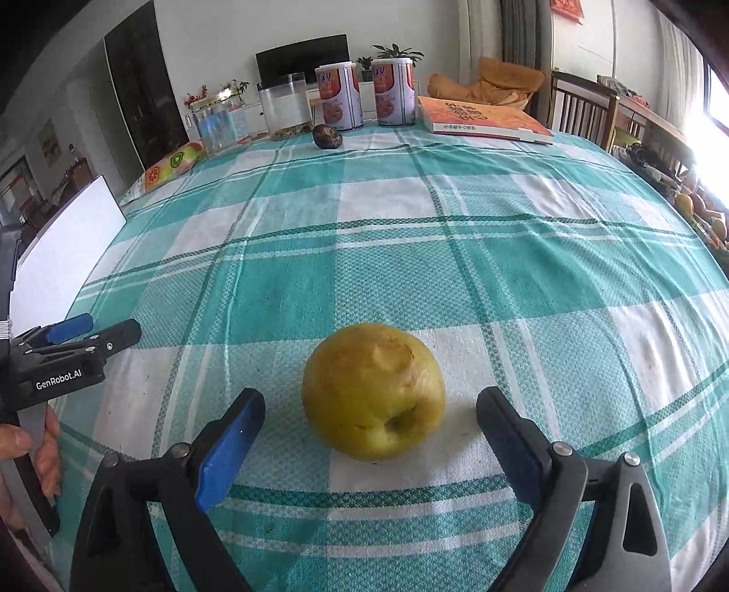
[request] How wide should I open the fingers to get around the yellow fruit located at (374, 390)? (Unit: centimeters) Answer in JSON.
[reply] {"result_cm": 4.6}
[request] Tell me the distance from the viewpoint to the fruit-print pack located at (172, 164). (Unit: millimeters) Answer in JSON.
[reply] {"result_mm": 364}
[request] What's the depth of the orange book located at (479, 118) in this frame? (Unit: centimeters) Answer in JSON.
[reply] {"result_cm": 32.4}
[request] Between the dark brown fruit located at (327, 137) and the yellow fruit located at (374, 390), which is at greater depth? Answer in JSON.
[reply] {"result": "dark brown fruit"}
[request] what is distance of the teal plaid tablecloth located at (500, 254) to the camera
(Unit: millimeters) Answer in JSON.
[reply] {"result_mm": 169}
